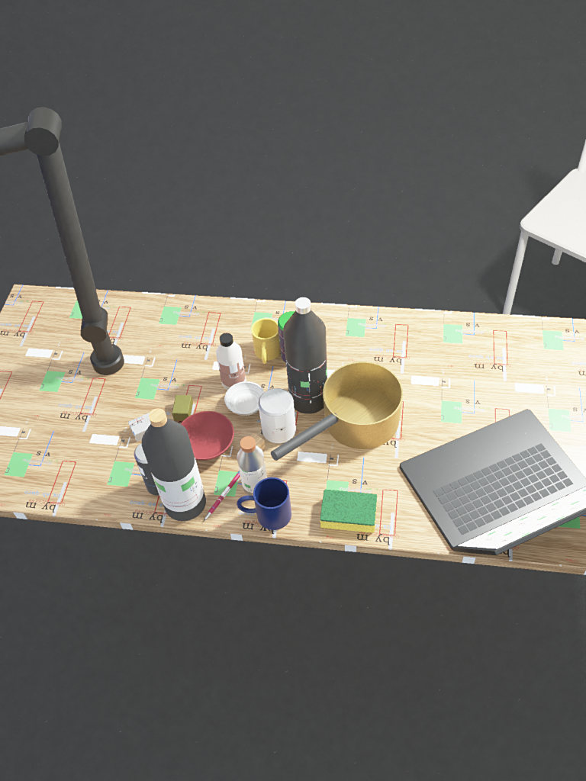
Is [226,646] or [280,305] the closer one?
[280,305]

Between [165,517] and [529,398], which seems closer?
[165,517]

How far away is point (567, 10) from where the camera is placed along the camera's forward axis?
4.515m

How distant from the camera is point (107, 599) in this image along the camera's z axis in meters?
2.482

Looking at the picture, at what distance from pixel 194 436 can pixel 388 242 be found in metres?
1.927

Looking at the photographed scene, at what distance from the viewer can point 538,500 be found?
1.602 meters

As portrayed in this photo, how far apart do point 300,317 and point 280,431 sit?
0.868 ft

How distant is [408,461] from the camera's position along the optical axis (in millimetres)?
1676

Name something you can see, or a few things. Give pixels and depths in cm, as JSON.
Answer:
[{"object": "bowl", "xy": [243, 398], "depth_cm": 181.1}, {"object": "sponge", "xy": [349, 510], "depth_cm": 158.5}]

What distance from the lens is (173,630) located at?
7.910 ft

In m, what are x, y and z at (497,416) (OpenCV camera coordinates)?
(0.451, 0.056, 1.749)

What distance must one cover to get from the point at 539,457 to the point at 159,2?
424.2 centimetres

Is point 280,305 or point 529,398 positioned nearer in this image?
point 529,398

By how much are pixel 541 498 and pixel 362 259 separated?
1927mm

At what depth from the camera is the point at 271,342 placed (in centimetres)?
183.4

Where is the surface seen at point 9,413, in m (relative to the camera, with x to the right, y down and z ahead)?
(-0.652, 0.053, 1.825)

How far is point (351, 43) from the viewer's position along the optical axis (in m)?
4.418

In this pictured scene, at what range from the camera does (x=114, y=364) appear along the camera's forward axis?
185.8 centimetres
